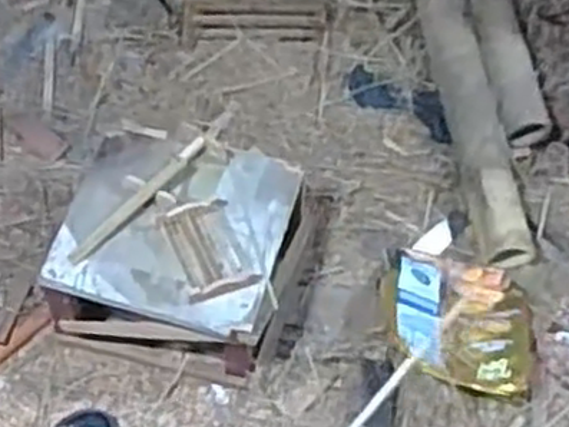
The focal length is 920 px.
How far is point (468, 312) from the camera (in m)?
1.383
